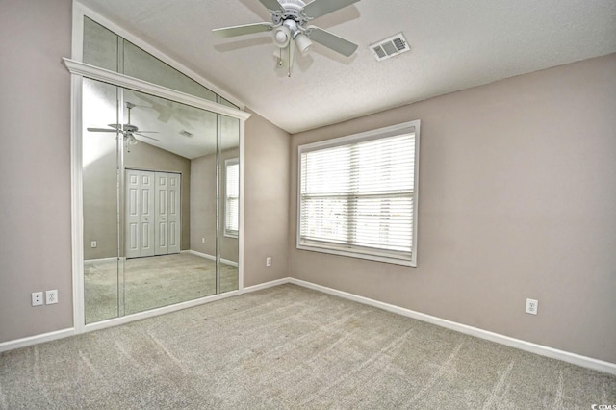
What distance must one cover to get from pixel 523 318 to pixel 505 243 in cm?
68

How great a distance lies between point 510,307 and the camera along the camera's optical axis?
8.57 feet

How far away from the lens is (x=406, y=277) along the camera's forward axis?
3.30 m

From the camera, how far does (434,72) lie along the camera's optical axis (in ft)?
8.96

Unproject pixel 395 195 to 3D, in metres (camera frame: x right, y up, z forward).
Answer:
(1.05, 0.11, 3.38)

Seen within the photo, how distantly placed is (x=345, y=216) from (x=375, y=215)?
1.64ft

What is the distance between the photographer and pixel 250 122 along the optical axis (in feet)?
13.6

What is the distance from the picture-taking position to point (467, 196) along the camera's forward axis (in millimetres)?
2877

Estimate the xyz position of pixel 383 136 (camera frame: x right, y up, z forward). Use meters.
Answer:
(0.94, 0.86, 3.49)

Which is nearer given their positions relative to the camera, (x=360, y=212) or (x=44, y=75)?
(x=44, y=75)

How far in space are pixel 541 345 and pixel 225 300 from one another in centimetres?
341

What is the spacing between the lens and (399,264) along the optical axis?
334cm

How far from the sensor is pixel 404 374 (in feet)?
7.07

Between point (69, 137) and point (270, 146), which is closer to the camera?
point (69, 137)

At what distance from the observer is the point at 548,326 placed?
243cm

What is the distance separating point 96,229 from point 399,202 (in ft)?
10.8

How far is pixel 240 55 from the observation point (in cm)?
299

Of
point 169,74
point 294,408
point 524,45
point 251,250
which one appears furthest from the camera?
point 251,250

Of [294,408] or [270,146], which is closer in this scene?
[294,408]

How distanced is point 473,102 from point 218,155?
3.09 metres

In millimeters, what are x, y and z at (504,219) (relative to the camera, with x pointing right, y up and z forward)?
(1855, -141, 2646)

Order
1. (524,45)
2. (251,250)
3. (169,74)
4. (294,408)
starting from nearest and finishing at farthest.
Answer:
(294,408)
(524,45)
(169,74)
(251,250)

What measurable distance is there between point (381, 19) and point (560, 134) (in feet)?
5.88
